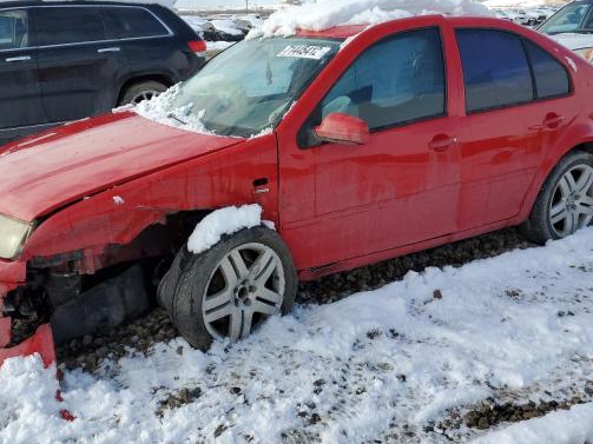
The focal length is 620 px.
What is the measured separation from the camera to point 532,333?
3433 mm

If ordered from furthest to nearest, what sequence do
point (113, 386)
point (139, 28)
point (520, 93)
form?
point (139, 28) → point (520, 93) → point (113, 386)

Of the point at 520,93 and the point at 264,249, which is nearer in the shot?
the point at 264,249

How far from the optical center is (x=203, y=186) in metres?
3.10

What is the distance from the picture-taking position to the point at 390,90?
3.64m

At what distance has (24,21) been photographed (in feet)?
23.0

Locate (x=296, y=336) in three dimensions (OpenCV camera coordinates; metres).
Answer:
(0.00, 0.62, 3.37)

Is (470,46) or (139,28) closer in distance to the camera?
(470,46)

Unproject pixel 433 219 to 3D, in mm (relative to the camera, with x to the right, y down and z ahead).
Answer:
(858, -16, 3930)

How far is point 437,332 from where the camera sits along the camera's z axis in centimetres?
343

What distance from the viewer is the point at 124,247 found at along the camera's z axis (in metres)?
3.14

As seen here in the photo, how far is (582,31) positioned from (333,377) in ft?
29.3

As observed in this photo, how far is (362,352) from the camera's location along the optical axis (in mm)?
3251

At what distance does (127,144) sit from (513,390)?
2341mm

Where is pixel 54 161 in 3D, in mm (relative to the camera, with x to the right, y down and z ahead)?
(-1305, -324, 3292)

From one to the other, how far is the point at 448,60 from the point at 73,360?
9.13ft

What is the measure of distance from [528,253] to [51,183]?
3.16 metres

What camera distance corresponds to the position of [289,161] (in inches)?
129

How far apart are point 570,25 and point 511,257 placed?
24.4 ft

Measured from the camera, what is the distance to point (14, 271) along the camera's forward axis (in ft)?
9.12

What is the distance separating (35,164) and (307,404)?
192cm

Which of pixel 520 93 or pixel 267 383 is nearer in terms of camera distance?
pixel 267 383

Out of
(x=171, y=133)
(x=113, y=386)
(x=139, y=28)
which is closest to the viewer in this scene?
(x=113, y=386)
